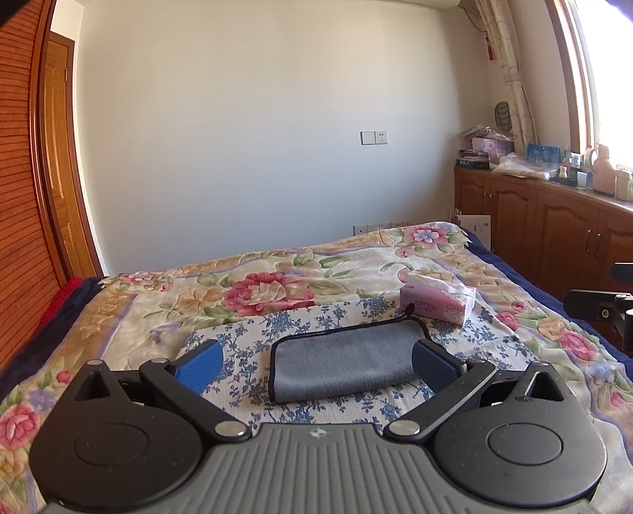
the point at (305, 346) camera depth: 22 inches
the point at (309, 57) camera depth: 57 inches
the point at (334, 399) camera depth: 17 inches
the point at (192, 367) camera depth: 4 inches
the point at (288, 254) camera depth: 42 inches
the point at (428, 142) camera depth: 69 inches
